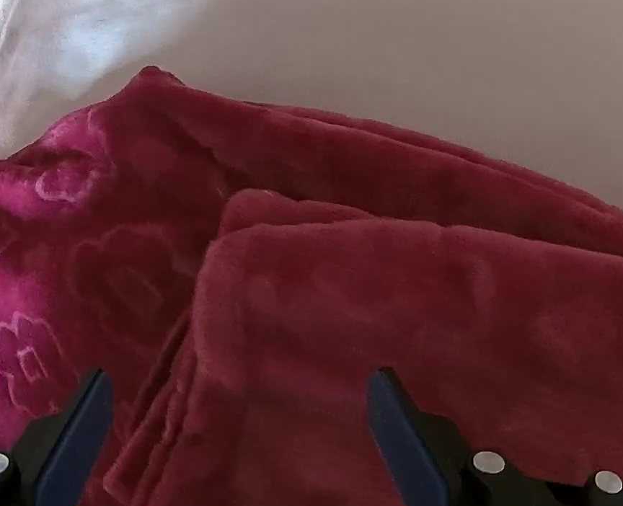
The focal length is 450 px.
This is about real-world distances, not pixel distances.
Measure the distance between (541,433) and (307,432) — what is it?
0.094m

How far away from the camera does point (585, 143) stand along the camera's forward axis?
181 millimetres

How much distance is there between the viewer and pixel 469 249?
15.6 centimetres

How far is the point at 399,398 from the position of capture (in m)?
0.102

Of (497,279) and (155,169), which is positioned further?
(155,169)

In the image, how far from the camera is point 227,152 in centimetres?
21.0

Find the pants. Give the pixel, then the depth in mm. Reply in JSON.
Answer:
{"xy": [386, 308], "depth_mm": 164}

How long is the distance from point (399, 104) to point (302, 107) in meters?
0.047

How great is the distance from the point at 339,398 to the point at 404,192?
89 millimetres

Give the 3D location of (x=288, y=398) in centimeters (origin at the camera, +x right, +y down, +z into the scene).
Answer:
(-0.8, 5.8, 17.4)

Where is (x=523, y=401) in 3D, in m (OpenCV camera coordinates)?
(0.082, 0.054, 0.150)

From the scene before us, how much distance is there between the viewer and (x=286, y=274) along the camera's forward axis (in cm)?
17.4

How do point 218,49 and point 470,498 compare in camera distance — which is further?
point 218,49

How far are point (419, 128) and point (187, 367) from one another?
0.501 ft

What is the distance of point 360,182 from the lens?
0.641 ft

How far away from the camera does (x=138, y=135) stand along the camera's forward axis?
0.220 meters

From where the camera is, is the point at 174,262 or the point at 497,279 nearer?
the point at 497,279

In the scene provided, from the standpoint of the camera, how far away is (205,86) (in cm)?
24.0
